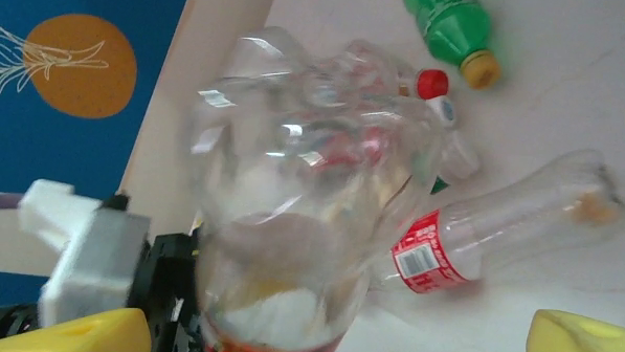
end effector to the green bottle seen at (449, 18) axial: 32.4 cm.
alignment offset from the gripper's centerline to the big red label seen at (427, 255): Right 6.9 cm, then down 11.7 cm.
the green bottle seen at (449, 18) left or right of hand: Right.
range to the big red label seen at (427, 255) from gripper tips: 23.2 cm.
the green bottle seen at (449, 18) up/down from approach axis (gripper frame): Up 4.0 cm.
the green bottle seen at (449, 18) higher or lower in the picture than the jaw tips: Higher.
